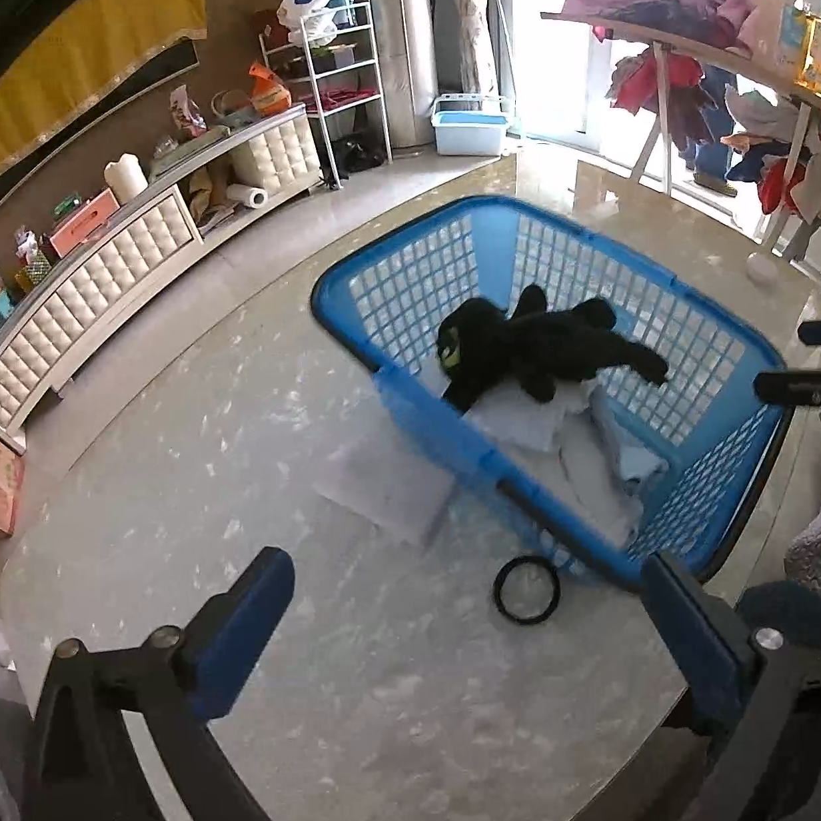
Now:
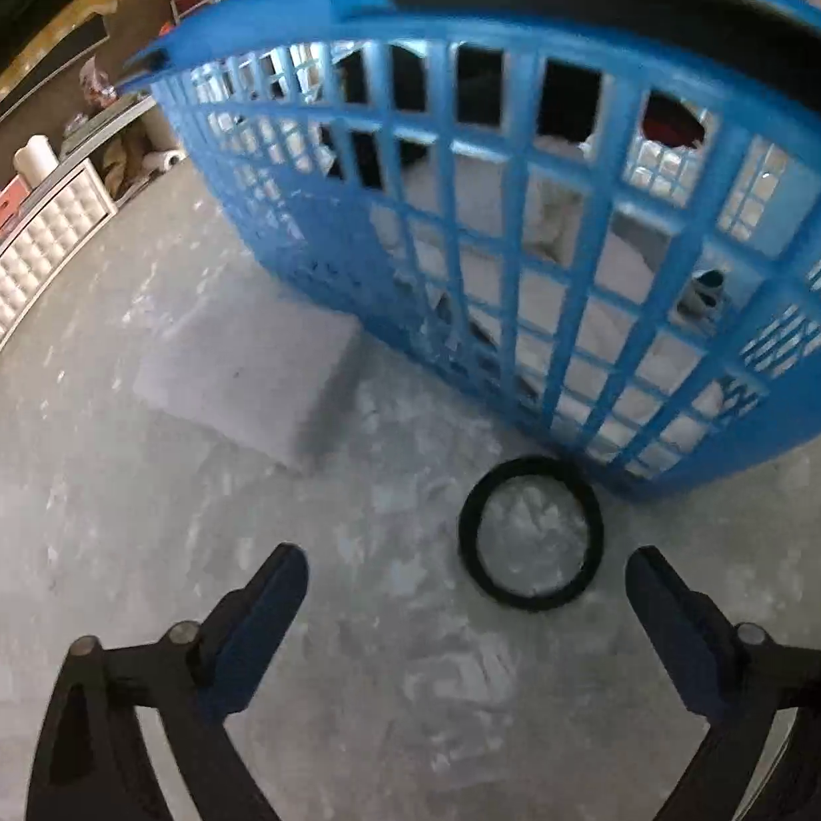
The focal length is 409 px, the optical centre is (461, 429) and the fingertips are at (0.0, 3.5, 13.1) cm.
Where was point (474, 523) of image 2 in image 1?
[501, 582]
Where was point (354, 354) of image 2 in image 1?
[451, 494]
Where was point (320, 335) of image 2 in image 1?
[435, 483]
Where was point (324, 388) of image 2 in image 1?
[438, 513]
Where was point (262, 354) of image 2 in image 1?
[402, 488]
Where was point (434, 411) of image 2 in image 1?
[487, 527]
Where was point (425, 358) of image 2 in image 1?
[486, 501]
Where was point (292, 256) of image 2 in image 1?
[417, 426]
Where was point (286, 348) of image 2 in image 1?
[416, 487]
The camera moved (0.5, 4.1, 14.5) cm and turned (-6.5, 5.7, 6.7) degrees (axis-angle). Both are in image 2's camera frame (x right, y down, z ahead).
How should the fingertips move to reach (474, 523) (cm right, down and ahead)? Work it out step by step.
Match in image 1: (501, 582)
Lens distortion: small
Corrected for the turn = (501, 582) rotated by (6.5, -5.7, -6.7) degrees = (474, 527)
Disparity in y = 527 - 523 = 4 px, too small to triangulate
Depth by eye ≈ 12.4 cm
Right of the camera = (x - centre x) * depth / focal length = (474 - 461) * 12.4 / 409 = 0.4 cm
Down from the camera = (y - centre y) * depth / focal length = (523 - 429) * 12.4 / 409 = 2.8 cm
From the fingertips = (right, down, depth) - fingertips = (0.4, 2.8, 12.4) - (0.0, 3.5, 13.1) = (0.4, -0.7, -0.7) cm
Would closing now pinch that exact spot? yes
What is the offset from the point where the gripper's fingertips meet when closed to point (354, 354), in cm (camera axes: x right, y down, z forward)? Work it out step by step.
Match in image 1: (451, 494)
Lens distortion: small
Corrected for the turn = (451, 494) rotated by (6.5, -5.7, -6.7) degrees = (415, 450)
Disparity in y = 450 - 354 = 96 px
Pixels from centre = 450 - 429 = 21 px
Depth = (focal length * move down - pixels from centre * move ahead) / disparity = (409 * 4.1 - 21 * 14.5) / 96 = (1676.9 - 304.5) / 96 = 1372.4 / 96 = 14.3 cm
Right of the camera ≈ -3.9 cm
Down from the camera ≈ -2.8 cm
From the fingertips = (right, down, depth) - fingertips = (-3.9, -2.8, 14.3) - (0.0, 3.5, 13.1) = (-3.9, -6.3, 1.2) cm
Would closing now pinch that exact spot? no
